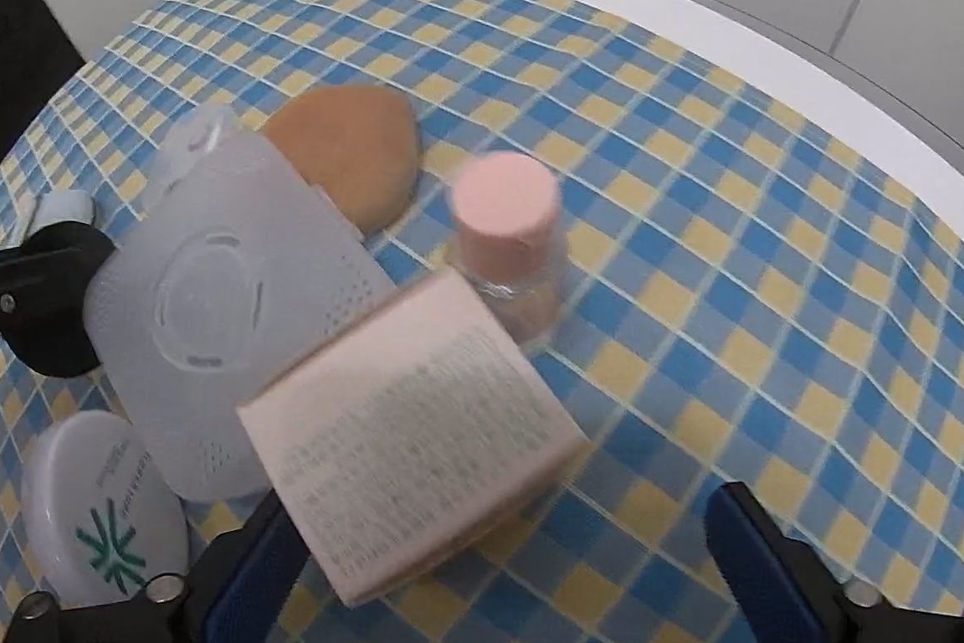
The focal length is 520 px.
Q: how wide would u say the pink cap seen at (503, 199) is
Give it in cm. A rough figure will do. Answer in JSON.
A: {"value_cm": 2}
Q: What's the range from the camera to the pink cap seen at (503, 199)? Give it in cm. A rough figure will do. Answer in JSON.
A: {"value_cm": 9}
